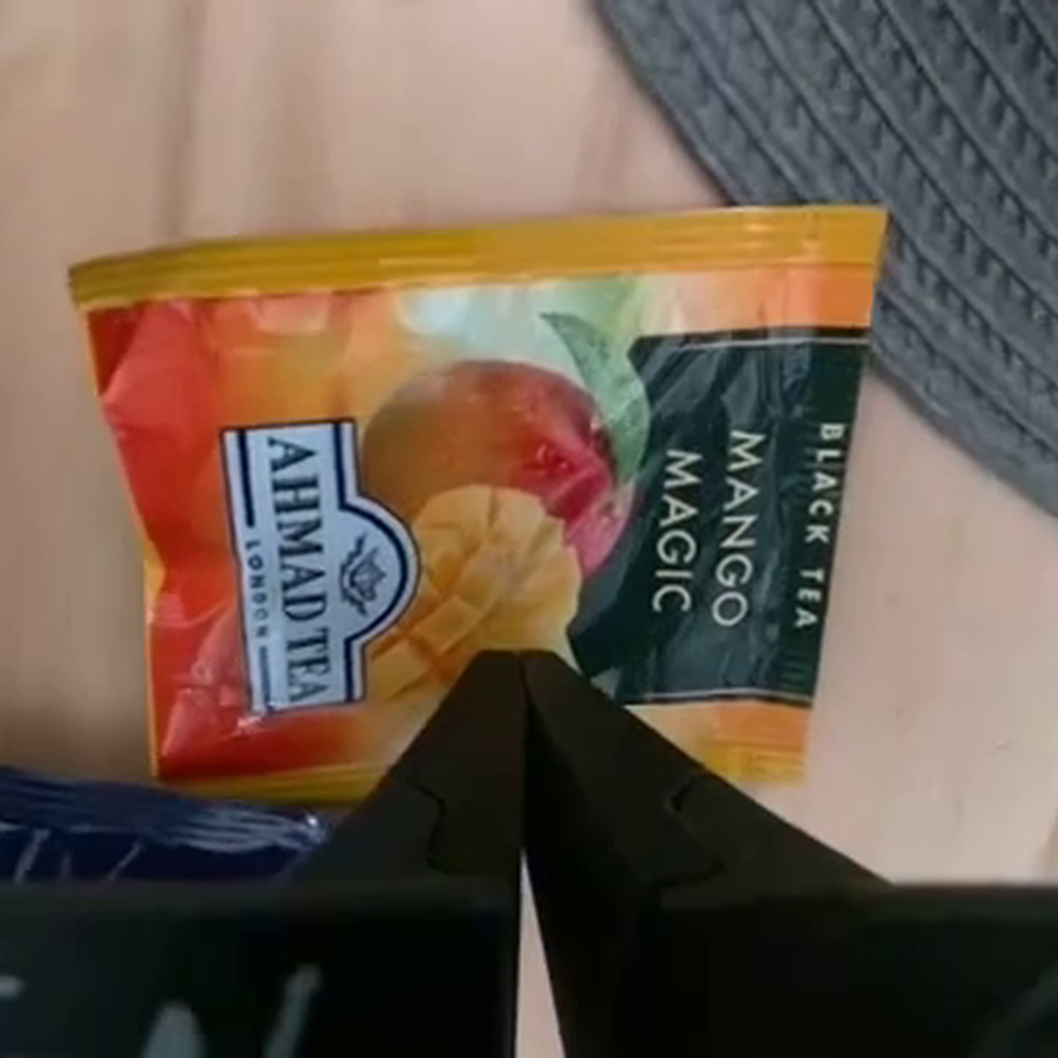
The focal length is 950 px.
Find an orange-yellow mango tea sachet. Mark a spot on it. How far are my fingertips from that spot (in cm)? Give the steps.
Where the fingertips would meet: at (522, 703), depth ≈ 11.0 cm
Orange-yellow mango tea sachet: at (480, 436), depth ≈ 7.8 cm
Forward = object depth − fingertip depth = 7.8 − 11.0 = -3.2 cm
Right of the fingertips ≈ -0.6 cm
Down from the fingertips ≈ -2.7 cm
Straight-line distance = √(forward² + right² + down²) = √((-3.2)² + (-0.6)² + (-2.7)²) = 4.2 cm
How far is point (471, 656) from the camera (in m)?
0.09
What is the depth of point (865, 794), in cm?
10.2
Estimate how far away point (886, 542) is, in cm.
8.8
